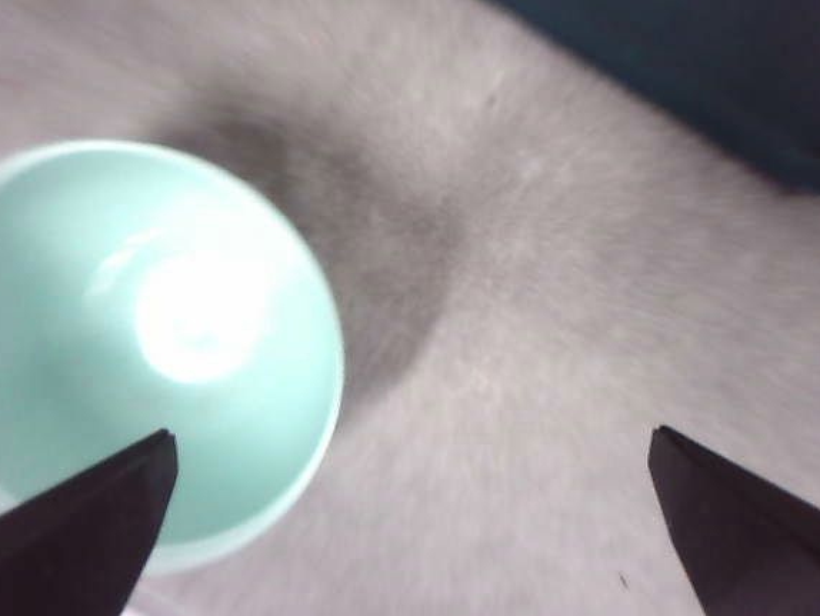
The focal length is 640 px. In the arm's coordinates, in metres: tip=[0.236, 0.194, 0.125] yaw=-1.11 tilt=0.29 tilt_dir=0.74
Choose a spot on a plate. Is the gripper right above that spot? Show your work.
Plate: at (687, 37)
Where the gripper would land: (437, 350)
Offset right in the picture ≈ 0.076 m
Offset up in the picture ≈ 0.104 m
Picture right, in the arm's axes = (cos(yaw), sin(yaw)) = (cos(-1.11), sin(-1.11)) = (0.445, -0.896)
Picture up, in the arm's axes = (-sin(yaw), cos(yaw)) = (0.896, 0.445)
Move = offset right × picture right + offset up × picture up = 0.076 × (0.445, -0.896) + 0.104 × (0.896, 0.445) = (0.127, -0.022) m
Goal = tip + move = (0.236, 0.194) + (0.127, -0.022) = (0.363, 0.172) m
Length of the move = √(0.127² + (-0.022)²) = 0.129 m
Lined up (within 0.02 m)? 0.129 ≥ 0.02, so no
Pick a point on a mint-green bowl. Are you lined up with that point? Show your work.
Mint-green bowl: at (130, 353)
Where the gripper would land: (437, 350)
Offset right in the picture ≈ -0.105 m
Offset up in the picture ≈ -0.003 m
Picture right, in the arm's axes = (cos(yaw), sin(yaw)) = (cos(-1.11), sin(-1.11)) = (0.445, -0.896)
Picture up, in the arm's axes = (-sin(yaw), cos(yaw)) = (0.896, 0.445)
Move = offset right × picture right + offset up × picture up = -0.105 × (0.445, -0.896) + (-0.003) × (0.896, 0.445) = (-0.049, 0.093) m
Goal = tip + move = (0.236, 0.194) + (-0.049, 0.093) = (0.187, 0.287) m
Length of the move = √((-0.049)² + 0.093²) = 0.105 m
Lined up (within 0.02 m)? 0.105 ≥ 0.02, so no
